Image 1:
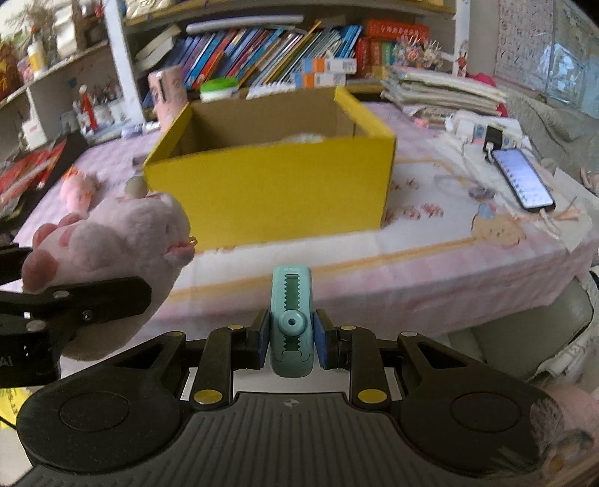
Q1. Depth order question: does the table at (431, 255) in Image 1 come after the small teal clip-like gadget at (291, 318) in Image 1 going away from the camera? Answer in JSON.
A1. {"result": true}

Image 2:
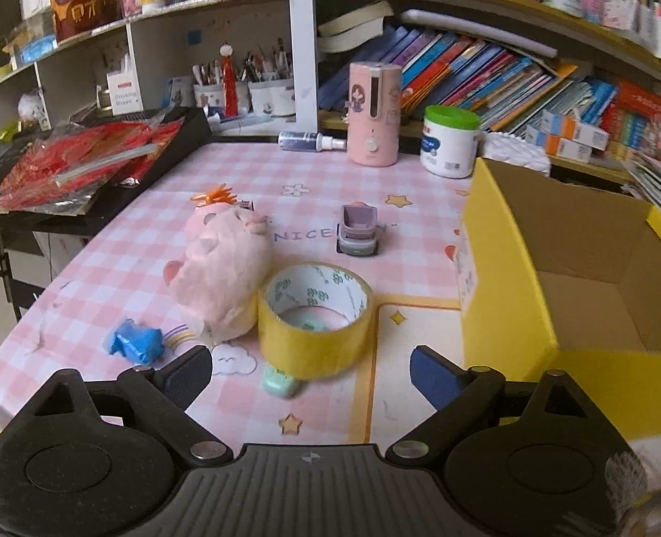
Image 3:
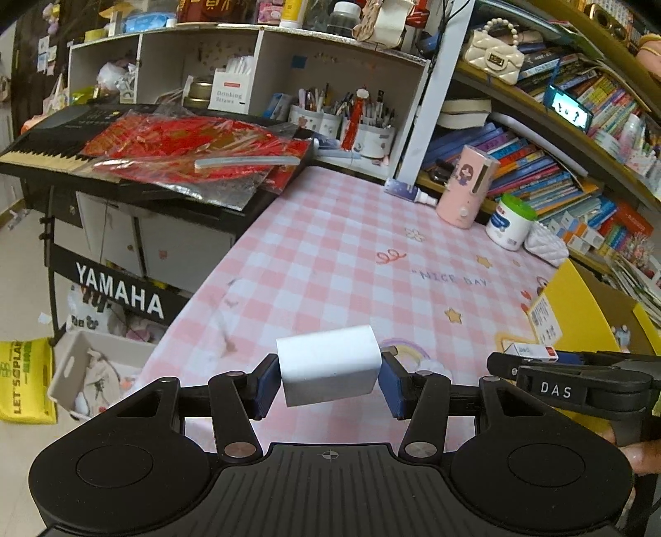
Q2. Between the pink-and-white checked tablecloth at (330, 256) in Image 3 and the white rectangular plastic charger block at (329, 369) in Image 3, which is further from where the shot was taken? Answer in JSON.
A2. {"result": "pink-and-white checked tablecloth"}

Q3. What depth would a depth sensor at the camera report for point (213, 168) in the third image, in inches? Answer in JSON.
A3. {"result_in": 16.2}

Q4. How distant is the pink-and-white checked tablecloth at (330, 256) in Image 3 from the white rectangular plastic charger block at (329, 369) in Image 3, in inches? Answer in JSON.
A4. {"result_in": 11.4}

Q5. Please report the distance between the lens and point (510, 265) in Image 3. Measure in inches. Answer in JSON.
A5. {"result_in": 21.6}

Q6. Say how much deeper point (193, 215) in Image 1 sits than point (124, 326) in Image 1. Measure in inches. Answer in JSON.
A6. {"result_in": 6.8}

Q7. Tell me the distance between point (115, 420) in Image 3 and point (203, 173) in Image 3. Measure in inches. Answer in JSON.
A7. {"result_in": 16.1}

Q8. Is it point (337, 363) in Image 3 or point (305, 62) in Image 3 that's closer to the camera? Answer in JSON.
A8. {"result": "point (337, 363) in Image 3"}

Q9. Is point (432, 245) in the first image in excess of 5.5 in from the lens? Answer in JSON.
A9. {"result": true}

